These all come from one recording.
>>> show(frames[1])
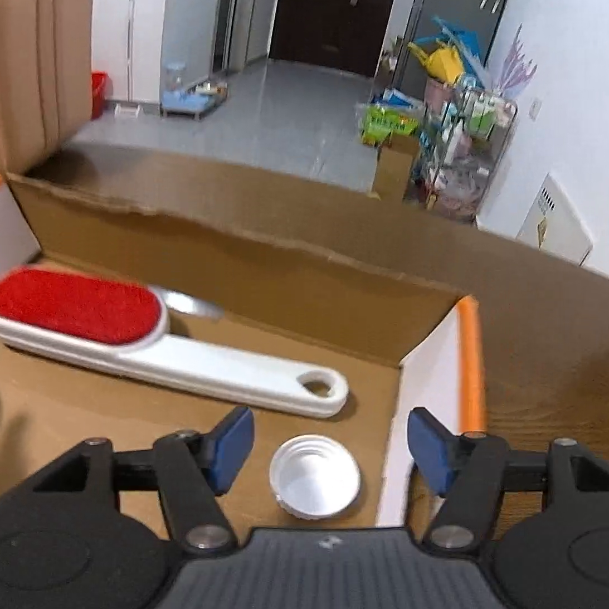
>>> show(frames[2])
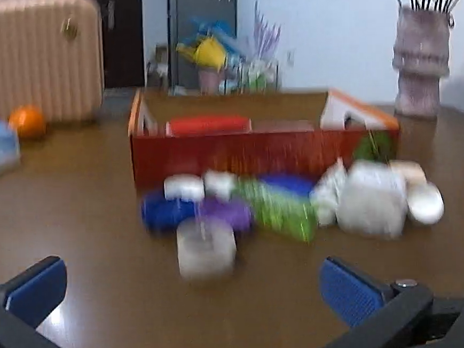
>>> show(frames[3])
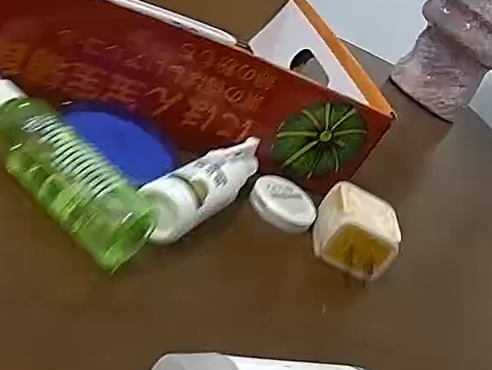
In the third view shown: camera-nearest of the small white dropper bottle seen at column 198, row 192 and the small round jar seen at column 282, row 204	the small white dropper bottle
